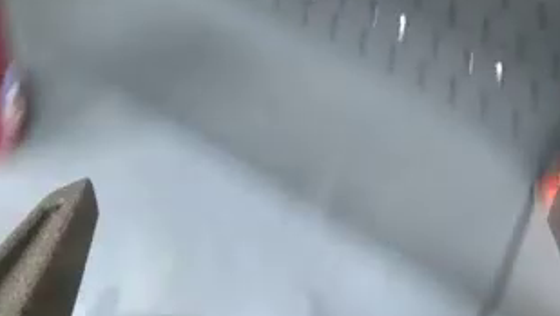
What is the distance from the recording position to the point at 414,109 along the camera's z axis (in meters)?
0.441

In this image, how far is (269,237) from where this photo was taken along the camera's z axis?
13.51 inches

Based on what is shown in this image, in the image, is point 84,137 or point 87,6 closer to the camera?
point 84,137

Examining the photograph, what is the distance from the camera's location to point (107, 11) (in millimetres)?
455

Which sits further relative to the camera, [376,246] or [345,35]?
[345,35]

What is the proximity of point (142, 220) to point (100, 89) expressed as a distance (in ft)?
0.361

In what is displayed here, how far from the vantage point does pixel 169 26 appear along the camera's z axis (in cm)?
45.6

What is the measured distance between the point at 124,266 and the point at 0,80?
115mm

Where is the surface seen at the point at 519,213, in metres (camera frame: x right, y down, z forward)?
(0.159, 0.037, 0.391)

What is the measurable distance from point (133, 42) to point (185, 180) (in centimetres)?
13.2

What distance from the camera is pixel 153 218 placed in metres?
0.336

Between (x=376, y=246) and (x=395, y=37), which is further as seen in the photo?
(x=395, y=37)

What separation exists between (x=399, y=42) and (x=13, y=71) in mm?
258

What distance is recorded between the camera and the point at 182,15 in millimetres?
466

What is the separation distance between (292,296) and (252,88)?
0.548 ft

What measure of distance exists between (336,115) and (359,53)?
61mm

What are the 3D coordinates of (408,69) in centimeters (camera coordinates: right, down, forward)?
(9.4, -6.4, 44.3)

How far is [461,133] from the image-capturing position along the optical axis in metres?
0.432

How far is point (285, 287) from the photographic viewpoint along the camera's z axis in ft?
1.057

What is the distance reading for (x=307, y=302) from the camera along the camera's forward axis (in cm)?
31.8

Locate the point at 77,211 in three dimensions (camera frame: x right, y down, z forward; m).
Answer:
(-0.039, 0.010, 0.113)
